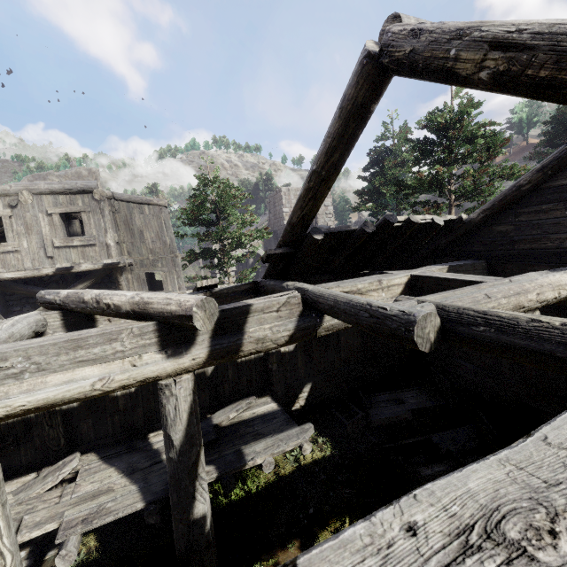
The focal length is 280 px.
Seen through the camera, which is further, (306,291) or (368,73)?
(306,291)

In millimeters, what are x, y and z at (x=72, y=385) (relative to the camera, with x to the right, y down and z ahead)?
(-2579, 1249, 3461)

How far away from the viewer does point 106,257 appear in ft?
36.1

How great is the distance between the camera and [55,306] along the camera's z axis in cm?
557

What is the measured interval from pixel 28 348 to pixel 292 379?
19.1 ft

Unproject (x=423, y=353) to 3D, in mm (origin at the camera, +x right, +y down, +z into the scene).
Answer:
(4430, 2208, 9000)

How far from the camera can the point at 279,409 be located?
682 centimetres

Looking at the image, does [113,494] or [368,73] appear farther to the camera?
[113,494]

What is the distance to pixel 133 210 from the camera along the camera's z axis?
44.0ft

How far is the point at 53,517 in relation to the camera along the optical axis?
4.47 metres

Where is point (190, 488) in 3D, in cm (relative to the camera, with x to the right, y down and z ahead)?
(-140, 307, 424)

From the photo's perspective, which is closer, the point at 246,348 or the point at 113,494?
the point at 246,348

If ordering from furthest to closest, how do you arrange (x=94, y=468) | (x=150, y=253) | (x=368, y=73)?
(x=150, y=253) > (x=94, y=468) > (x=368, y=73)

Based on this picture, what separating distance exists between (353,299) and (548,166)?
16.8ft

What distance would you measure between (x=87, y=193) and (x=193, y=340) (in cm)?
998

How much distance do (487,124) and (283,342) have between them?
13573 millimetres

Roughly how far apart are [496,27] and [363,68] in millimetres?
1427

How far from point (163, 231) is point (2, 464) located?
34.0 feet

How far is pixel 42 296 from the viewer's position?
19.0 feet

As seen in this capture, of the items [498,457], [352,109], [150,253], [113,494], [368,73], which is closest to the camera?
[498,457]

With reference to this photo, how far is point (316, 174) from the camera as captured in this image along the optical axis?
4348mm

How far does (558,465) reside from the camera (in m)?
0.90

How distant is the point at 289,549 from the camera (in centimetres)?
493
